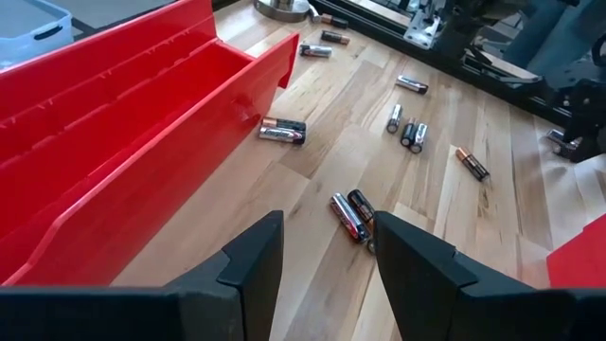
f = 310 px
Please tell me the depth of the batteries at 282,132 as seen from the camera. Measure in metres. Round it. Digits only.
0.33
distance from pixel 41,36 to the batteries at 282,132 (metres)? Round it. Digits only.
1.57
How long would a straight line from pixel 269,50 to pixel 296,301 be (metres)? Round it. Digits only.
0.20
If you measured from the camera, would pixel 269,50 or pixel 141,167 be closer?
pixel 141,167
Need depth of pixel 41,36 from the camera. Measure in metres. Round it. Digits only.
1.30
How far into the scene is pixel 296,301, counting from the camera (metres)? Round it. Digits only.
0.23
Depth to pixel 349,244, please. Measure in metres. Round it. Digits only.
0.27
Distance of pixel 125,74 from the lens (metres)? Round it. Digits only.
0.25
